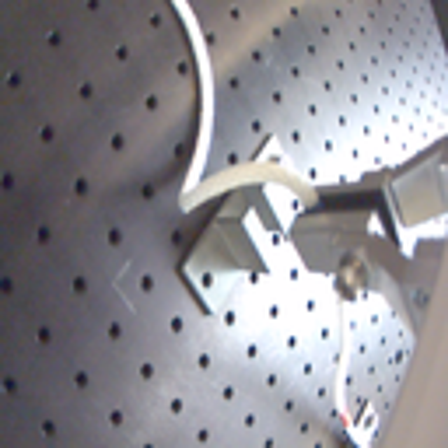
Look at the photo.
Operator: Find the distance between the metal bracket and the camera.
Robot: 18.5 centimeters
